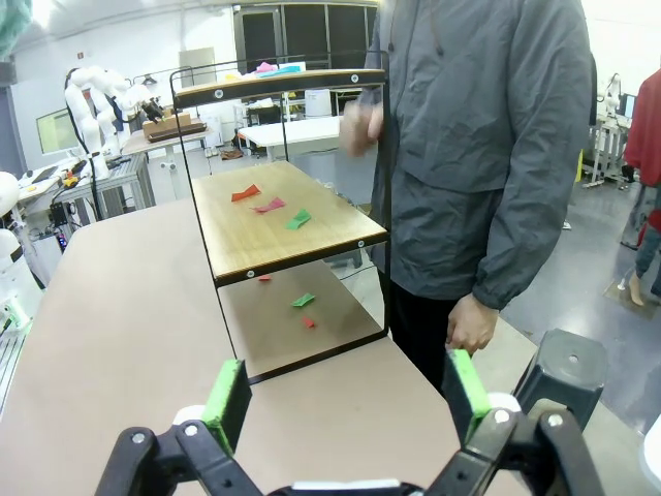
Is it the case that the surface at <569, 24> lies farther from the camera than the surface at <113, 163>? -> Nope.
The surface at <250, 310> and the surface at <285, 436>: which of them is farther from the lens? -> The surface at <250, 310>.
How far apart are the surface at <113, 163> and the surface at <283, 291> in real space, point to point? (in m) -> 2.267 metres.
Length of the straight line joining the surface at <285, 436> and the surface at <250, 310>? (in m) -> 0.248 metres.
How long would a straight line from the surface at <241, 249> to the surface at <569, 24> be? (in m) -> 0.493 metres.
